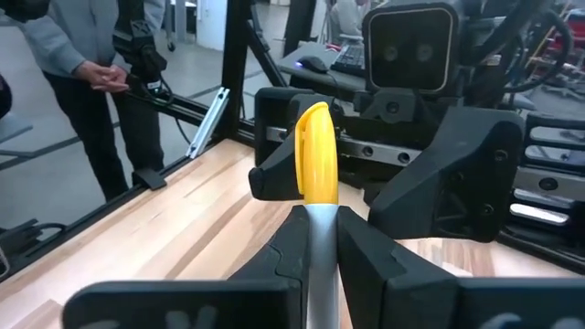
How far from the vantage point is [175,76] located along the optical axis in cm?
307.3

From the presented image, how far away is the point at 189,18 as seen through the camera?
13.083ft

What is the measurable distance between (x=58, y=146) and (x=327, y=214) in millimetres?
2536

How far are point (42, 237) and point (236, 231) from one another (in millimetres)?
227

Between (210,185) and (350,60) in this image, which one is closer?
(210,185)

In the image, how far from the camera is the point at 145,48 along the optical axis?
25.81 inches

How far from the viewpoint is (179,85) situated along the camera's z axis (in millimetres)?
2872

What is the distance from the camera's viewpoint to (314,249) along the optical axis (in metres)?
0.096

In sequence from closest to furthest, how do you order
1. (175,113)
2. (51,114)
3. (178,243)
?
1. (178,243)
2. (175,113)
3. (51,114)

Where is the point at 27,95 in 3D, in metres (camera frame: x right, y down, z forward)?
(-2.159, -0.574, 2.393)

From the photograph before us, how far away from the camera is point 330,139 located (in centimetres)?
10.9

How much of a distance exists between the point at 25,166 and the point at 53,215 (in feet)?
1.799

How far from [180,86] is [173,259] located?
2.800m

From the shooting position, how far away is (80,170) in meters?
1.868

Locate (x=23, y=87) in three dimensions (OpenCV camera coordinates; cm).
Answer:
(-224.3, -65.5, 244.5)

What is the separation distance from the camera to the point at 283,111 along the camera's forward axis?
0.174 m

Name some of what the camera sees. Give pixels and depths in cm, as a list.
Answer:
- person (87, 64): 92.0 cm
- yellow cap (315, 155): 10.6 cm

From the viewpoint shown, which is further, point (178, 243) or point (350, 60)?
point (350, 60)
